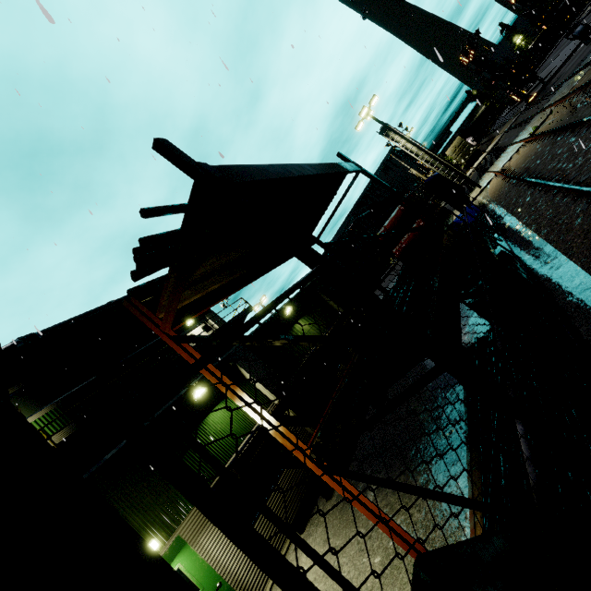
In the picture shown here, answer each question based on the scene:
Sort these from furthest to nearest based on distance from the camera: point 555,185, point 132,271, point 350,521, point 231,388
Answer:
point 555,185
point 350,521
point 231,388
point 132,271

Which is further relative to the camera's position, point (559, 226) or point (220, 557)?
point (220, 557)

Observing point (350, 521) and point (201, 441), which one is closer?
point (350, 521)

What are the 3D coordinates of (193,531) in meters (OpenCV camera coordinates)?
(-2.53, 5.86, 7.34)

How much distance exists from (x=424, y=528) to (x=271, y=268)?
4516 mm

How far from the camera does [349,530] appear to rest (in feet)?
19.2

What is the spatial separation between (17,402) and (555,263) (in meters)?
21.1

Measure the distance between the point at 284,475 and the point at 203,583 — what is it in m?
3.26

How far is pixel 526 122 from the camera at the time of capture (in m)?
23.9

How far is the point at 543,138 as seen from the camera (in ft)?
45.1

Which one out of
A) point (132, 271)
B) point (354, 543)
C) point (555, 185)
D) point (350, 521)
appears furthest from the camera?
point (555, 185)

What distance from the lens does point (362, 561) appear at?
4879mm

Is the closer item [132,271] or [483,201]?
[132,271]

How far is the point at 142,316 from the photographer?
3.24m

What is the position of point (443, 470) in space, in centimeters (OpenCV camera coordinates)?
(234, 277, 467)

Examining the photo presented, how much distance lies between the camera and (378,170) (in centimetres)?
7156

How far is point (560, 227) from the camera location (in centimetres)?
657

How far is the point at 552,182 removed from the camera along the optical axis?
26.3 feet

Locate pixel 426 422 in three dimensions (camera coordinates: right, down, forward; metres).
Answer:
(2.70, 2.63, 6.11)

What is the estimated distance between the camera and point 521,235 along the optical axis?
337 inches

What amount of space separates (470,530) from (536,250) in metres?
6.51

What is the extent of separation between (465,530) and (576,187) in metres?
7.21

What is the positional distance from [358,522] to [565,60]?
45.1 m
